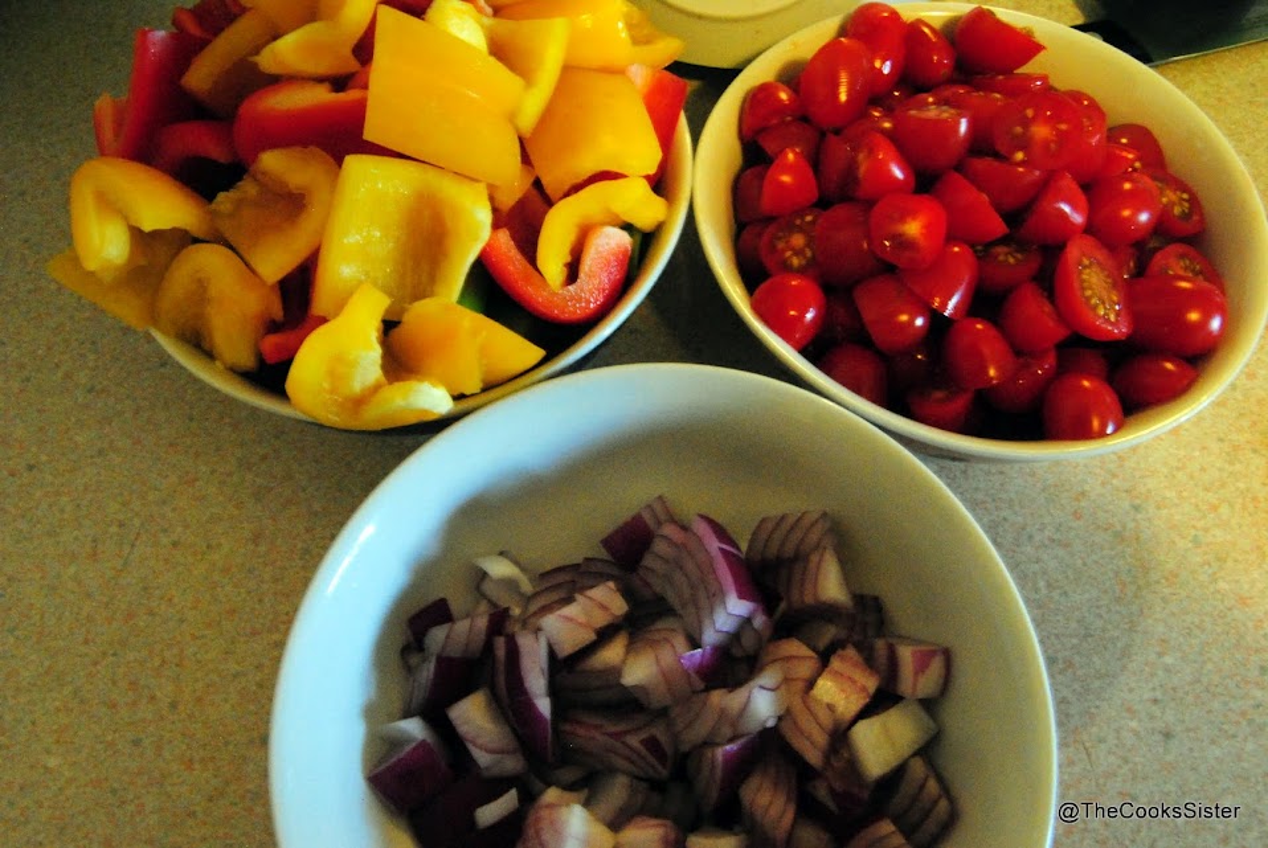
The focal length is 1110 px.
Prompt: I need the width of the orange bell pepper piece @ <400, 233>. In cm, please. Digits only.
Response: 4

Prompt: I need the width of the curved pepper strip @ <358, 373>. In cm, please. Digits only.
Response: 4

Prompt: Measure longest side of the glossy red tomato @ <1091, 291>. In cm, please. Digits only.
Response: 3

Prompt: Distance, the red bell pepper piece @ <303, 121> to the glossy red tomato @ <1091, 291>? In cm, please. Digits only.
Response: 23

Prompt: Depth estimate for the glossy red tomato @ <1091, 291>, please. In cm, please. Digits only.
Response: 32

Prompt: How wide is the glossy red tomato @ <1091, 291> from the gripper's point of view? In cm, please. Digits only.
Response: 2

